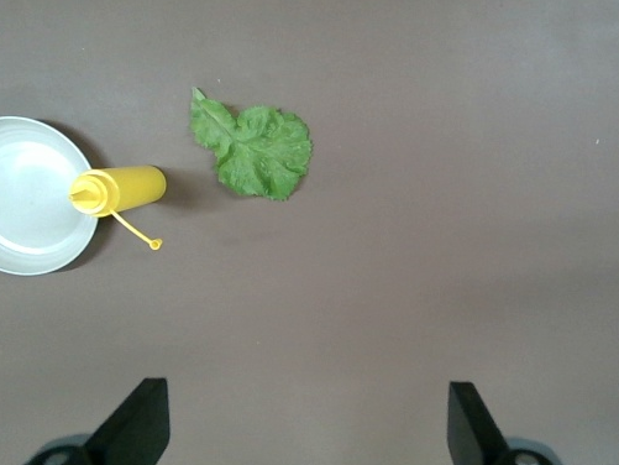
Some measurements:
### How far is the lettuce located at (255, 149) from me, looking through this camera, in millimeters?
~598 millimeters

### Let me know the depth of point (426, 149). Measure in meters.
~0.59 meters

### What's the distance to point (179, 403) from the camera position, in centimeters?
~68 centimeters

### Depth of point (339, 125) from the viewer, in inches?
~23 inches

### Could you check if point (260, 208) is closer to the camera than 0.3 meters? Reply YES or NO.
NO

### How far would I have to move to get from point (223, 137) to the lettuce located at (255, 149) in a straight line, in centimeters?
~4 centimeters

